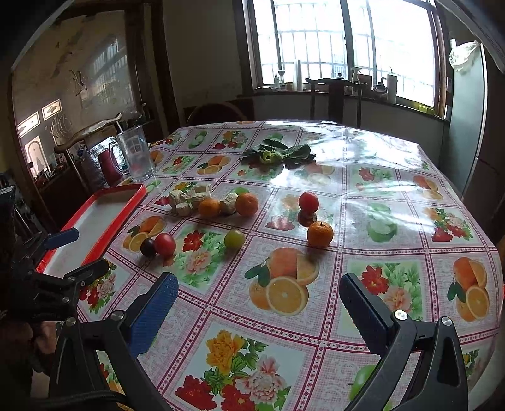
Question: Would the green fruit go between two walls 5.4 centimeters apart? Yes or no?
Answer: Yes

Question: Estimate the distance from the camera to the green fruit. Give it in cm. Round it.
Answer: Approximately 25 centimeters

